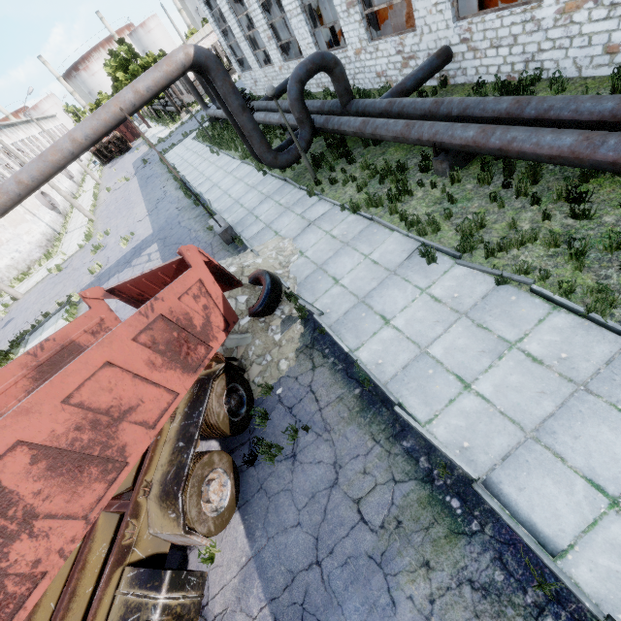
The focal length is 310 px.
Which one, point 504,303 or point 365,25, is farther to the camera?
point 365,25

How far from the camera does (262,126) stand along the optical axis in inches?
763

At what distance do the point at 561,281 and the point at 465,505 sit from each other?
12.3 feet

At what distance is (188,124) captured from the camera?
35.3 m

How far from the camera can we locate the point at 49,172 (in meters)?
8.77

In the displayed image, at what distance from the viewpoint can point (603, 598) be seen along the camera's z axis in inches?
127

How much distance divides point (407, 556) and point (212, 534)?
117 inches

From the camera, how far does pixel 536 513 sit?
378cm

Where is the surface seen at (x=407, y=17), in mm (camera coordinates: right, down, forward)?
(4472, -13551, 14383)

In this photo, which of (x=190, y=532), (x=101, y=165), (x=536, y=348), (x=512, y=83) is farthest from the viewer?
(x=101, y=165)

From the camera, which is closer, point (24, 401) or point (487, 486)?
point (24, 401)

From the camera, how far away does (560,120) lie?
20.4 ft

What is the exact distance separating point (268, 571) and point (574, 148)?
341 inches

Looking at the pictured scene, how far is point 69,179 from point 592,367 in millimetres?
60861

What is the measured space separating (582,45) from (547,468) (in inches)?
408

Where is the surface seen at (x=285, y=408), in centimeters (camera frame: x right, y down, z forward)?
(-51, 202, 642)

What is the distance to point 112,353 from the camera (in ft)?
13.2

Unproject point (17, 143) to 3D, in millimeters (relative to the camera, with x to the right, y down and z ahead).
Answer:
(-36893, -21108, 39156)

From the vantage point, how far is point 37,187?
888 cm

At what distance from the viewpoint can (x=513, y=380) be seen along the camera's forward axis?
479 cm

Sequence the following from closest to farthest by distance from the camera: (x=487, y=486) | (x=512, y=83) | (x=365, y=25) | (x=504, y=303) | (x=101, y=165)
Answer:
(x=487, y=486)
(x=504, y=303)
(x=512, y=83)
(x=365, y=25)
(x=101, y=165)

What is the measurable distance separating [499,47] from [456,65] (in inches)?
66.9

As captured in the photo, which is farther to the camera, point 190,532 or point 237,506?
point 237,506
